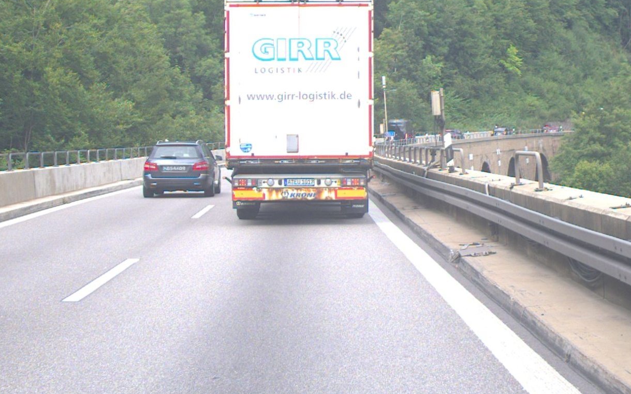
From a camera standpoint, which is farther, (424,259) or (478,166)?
(478,166)

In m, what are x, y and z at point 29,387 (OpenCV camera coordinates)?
(-1.82, 1.20, 11.33)

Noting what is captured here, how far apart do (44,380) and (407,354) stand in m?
2.81

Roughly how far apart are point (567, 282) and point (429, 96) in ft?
43.3

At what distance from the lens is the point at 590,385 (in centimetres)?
1102

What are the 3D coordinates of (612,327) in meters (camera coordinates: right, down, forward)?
(2.17, 0.95, 12.97)

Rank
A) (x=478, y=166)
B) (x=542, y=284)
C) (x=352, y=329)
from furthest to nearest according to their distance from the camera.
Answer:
(x=478, y=166) > (x=542, y=284) > (x=352, y=329)

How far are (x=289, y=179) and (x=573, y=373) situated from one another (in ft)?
70.9

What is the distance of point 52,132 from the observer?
77.3 metres

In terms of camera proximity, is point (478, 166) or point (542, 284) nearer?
point (542, 284)

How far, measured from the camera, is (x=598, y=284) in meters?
15.1

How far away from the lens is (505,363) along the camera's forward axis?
484 inches

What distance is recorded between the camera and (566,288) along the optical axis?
16290 millimetres

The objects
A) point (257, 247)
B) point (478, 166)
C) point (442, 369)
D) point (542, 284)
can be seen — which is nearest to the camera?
point (442, 369)

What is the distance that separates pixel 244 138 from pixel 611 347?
18.0 m

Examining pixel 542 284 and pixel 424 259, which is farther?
pixel 424 259

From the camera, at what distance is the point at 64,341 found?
1385 cm

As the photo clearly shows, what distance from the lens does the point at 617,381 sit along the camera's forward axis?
10.4 meters

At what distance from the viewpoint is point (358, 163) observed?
29606mm

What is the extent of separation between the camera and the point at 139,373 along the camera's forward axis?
39.1ft

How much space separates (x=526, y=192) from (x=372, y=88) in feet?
27.9

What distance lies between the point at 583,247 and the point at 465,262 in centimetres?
592

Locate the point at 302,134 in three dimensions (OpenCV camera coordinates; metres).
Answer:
(-0.21, -1.04, 29.56)
